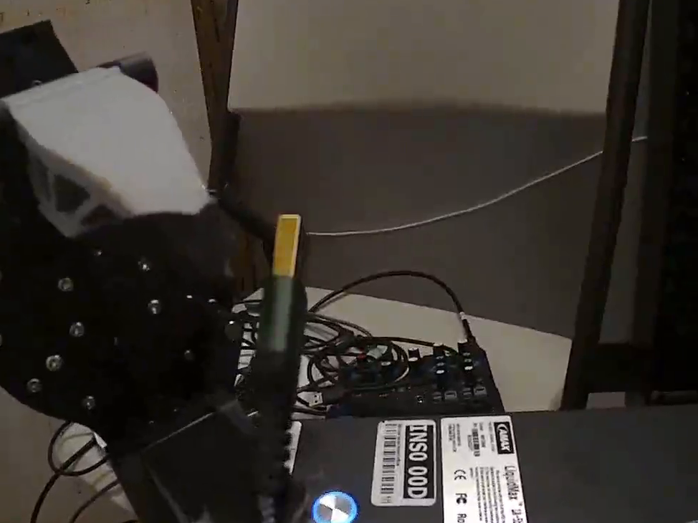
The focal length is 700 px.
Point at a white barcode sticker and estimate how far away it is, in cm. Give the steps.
Position in the image: (480, 463)
Edge pixels: (444, 482), (521, 478)
Span in pixels = √((521 - 444)² + (482 - 478)²) = 77 px
Physical span ≈ 3.0 cm
Distance from the camera = focal length × physical span / span in pixels = 700 × 3.0 / 77 = 27.3 cm
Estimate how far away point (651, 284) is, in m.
1.000
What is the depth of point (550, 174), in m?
1.056
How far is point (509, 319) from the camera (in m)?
1.173
